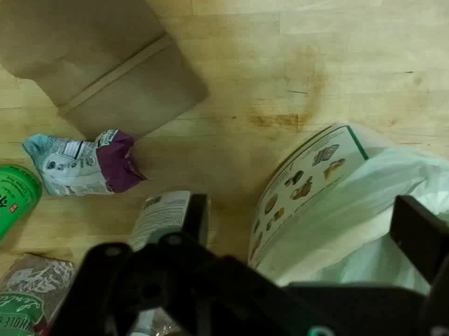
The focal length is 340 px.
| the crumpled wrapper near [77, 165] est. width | 6.6 cm |
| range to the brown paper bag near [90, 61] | 38.3 cm |
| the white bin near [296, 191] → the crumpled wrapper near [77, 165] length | 24.9 cm |
